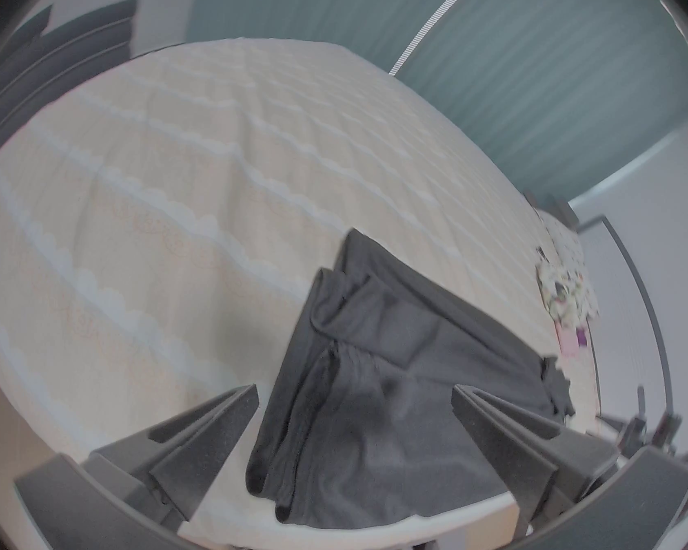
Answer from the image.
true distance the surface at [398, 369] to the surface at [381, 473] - 7.4 cm
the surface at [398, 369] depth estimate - 14.4 cm
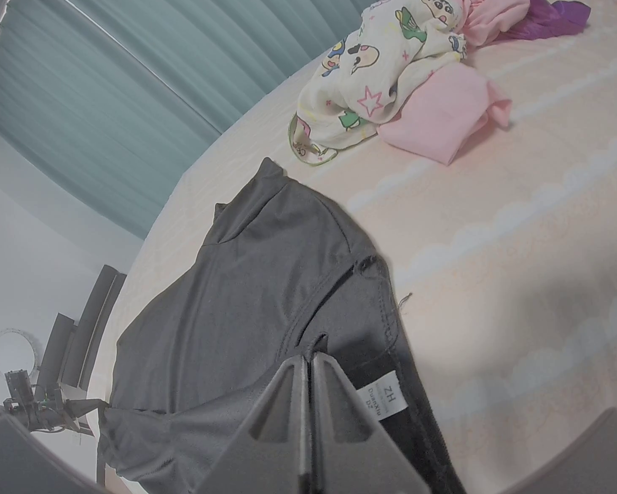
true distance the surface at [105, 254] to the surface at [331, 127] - 263.5 cm
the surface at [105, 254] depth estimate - 174.3 cm
